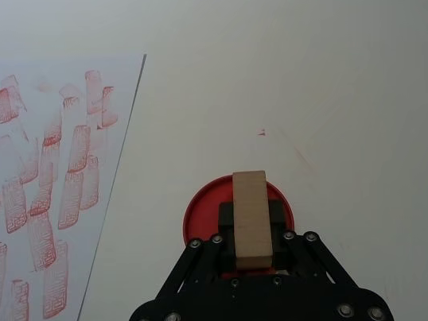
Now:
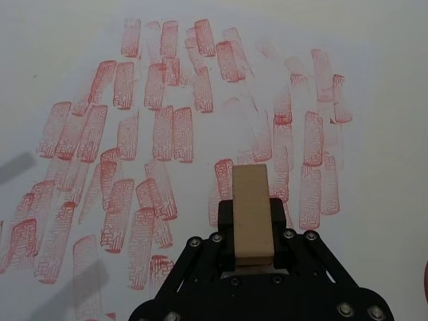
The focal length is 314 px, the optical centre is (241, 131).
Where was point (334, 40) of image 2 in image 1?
[103, 63]
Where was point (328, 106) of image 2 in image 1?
[93, 117]
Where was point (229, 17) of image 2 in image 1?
[8, 68]
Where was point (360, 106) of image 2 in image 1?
[123, 110]
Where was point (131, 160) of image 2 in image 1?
out of view
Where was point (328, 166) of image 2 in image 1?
[91, 167]
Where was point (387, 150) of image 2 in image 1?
[146, 140]
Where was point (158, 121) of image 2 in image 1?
out of view
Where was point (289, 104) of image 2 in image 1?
[58, 125]
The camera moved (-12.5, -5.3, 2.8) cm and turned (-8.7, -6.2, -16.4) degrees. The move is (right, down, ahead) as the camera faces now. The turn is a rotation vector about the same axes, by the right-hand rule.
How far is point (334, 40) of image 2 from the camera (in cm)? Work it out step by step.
Same point in image 1: (103, 63)
Lens distortion: small
With the camera's turn undone = (103, 63) rotated by (8.7, 6.2, 16.4) degrees = (167, -18)
Shift in x = 167 - 334 = -167 px
Pixels from centre = 167 - 241 = -74 px
Depth = (focal length × move right - pixels from centre × move ahead) / shift = (314 × (-12.5) - (-74) × 2.8) / (-167) = (-3925 - (-207.2)) / (-167) = -3717.8 / (-167) = 22.3 cm
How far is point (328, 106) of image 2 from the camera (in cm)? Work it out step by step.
Same point in image 1: (93, 117)
Lens distortion: small
With the camera's turn undone = (93, 117) rotated by (8.7, 6.2, 16.4) degrees = (145, 35)
Shift in x = 145 - 328 = -183 px
Pixels from centre = 145 - 241 = -96 px
Depth = (focal length × move right - pixels from centre × move ahead) / shift = (314 × (-12.5) - (-96) × 2.8) / (-183) = (-3925 - (-268.8)) / (-183) = -3656.2 / (-183) = 20.0 cm
